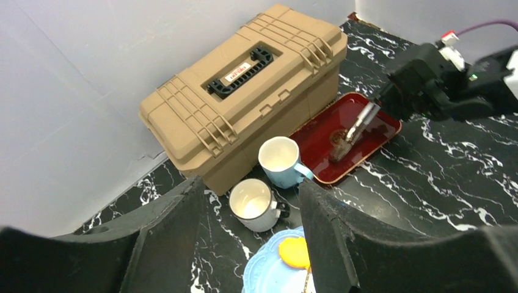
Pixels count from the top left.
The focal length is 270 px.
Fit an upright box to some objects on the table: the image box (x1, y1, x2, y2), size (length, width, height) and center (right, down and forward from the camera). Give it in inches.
- white mug: [229, 179, 290, 232]; [4.0, 3.3, 3.8]; [0.0, 5.2, 21.5] in

